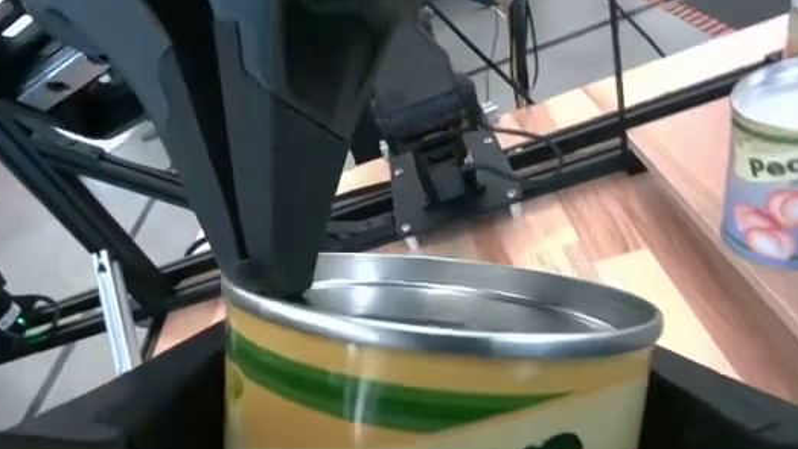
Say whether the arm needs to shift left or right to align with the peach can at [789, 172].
My answer: right.
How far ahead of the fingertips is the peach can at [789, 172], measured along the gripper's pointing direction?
Approx. 6.2 inches.
